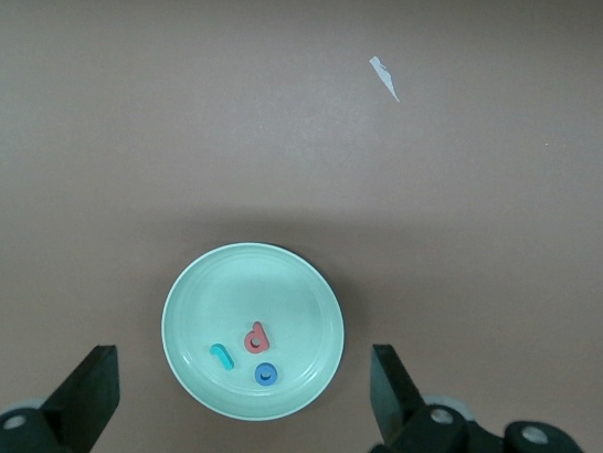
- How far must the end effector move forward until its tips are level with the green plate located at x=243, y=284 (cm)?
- 30.9 cm
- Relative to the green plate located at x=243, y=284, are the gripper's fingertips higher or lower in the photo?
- lower
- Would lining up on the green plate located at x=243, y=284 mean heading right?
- no
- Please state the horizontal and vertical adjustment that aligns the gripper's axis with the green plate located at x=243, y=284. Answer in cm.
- left: 2.3 cm, then down: 6.8 cm
